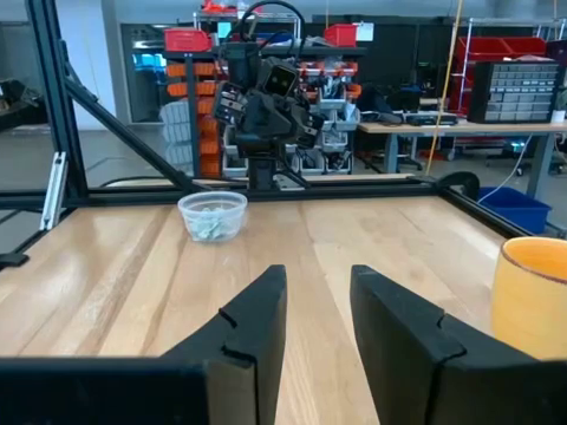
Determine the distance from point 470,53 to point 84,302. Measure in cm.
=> Straight line: 375.4cm.
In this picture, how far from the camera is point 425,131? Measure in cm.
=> It's roughly 230.9cm from the lens.
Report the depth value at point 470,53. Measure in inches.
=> Around 131.1in.
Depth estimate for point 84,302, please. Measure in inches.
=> The camera is 16.6in from point 84,302.
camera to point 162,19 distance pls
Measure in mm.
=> Looks like 4724mm.
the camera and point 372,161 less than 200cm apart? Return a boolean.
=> False
